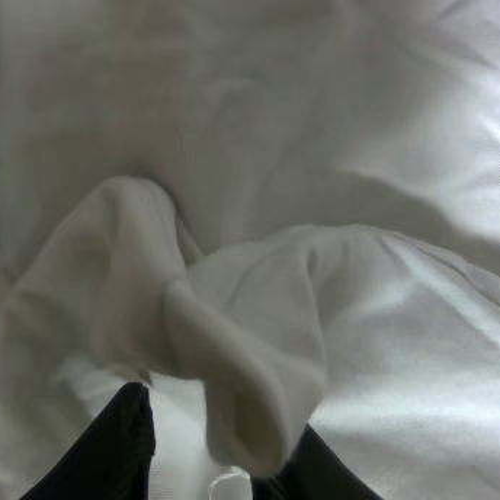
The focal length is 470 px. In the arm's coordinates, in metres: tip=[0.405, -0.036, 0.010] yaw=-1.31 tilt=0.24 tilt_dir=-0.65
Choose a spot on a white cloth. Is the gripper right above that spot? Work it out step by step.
White cloth: pixel (426, 108)
Going straight down, the gripper lands at: (191, 388)
Gap right in the picture ≈ 0.056 m
Gap up in the picture ≈ 0.058 m
Picture right, in the arm's axes = (cos(yaw), sin(yaw)) = (cos(-1.31), sin(-1.31)) = (0.258, -0.966)
Picture up, in the arm's axes = (-sin(yaw), cos(yaw)) = (0.966, 0.258)
Move = gap right · picture right + gap up · picture up = 0.056 · (0.258, -0.966) + 0.058 · (0.966, 0.258) = (0.070, -0.039) m
New position = tip + move = (0.405, -0.036) + (0.070, -0.039) = (0.475, -0.075) m
Distance to move = √(0.070² + (-0.039)²) = 0.080 m
Lined up (within 0.02 m)? 0.080 ≥ 0.02, so no
